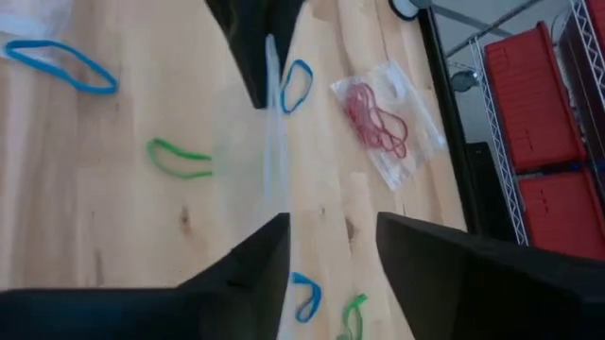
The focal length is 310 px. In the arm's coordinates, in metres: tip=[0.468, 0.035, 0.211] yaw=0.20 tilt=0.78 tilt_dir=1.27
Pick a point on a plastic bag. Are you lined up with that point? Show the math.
Plastic bag: at (385, 110)
Going straight down, the gripper lands at: (218, 251)
Offset right in the image ~ 0.221 m
Offset up in the image ~ 0.205 m
Image right, in the arm's axes = (cos(yaw), sin(yaw)) = (cos(0.20), sin(0.20)) = (0.980, 0.199)
Image up, in the arm's axes = (-sin(yaw), cos(yaw)) = (-0.199, 0.980)
Move = offset right * image right + offset up * image up = 0.221 * (0.980, 0.199) + 0.205 * (-0.199, 0.980) = (0.176, 0.245) m
Target = tip + move = (0.468, 0.035) + (0.176, 0.245) = (0.644, 0.280) m
Length of the move = sqrt(0.176**2 + 0.245**2) = 0.302 m
Lined up (within 0.02 m)? 0.302 >= 0.02, so no
